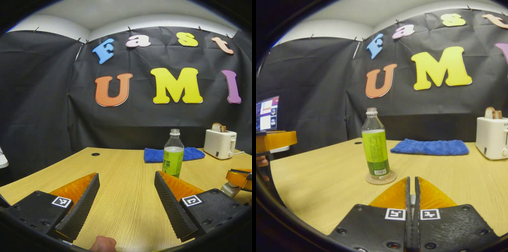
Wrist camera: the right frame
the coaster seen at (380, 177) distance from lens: 27.1cm
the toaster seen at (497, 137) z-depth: 22.5cm
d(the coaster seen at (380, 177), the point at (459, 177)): 20.6cm
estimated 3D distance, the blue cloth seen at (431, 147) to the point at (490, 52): 70.4cm
